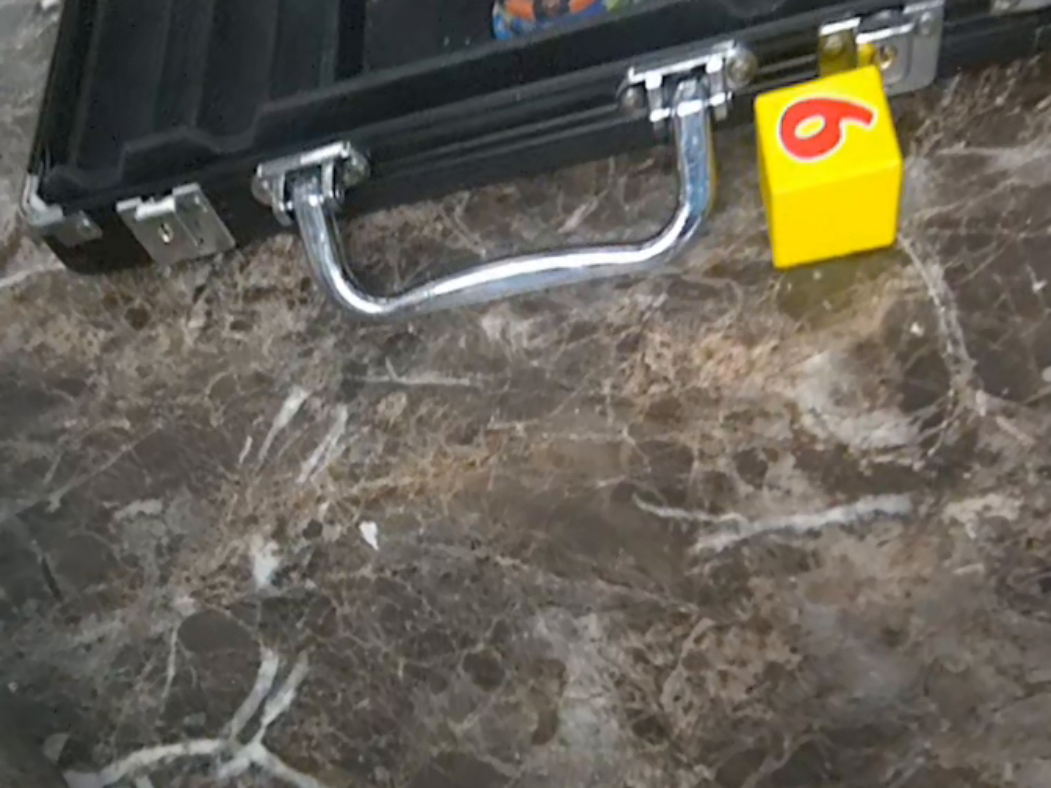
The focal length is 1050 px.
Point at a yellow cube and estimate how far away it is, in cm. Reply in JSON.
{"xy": [827, 127], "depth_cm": 23.3}
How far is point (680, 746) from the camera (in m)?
0.226
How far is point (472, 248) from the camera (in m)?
0.291
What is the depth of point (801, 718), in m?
0.221
